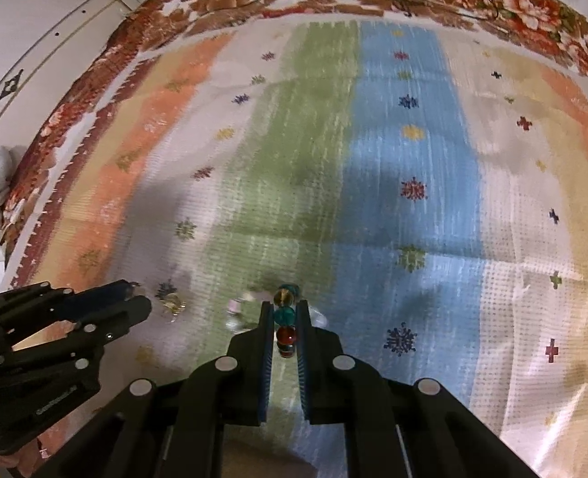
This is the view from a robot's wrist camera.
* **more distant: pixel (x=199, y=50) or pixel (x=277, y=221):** pixel (x=199, y=50)
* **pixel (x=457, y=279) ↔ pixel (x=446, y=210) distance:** 0.055m
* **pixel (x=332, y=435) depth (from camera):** 0.149m
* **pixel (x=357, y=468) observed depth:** 0.042m
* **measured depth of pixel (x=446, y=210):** 0.193m
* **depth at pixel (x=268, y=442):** 0.156m
